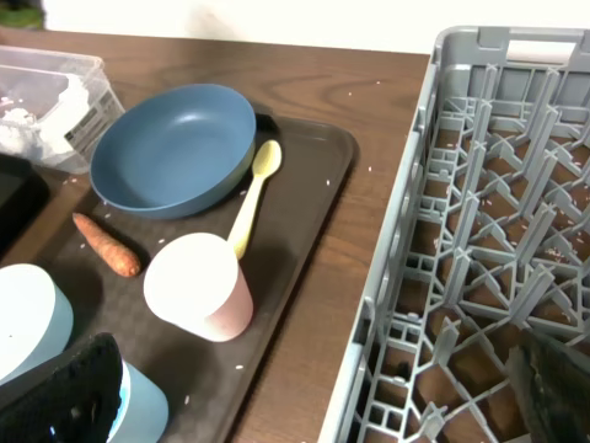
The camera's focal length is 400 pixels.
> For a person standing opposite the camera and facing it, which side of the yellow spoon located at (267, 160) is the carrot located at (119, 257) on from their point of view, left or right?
right
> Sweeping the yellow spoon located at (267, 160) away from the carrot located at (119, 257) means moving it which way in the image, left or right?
right
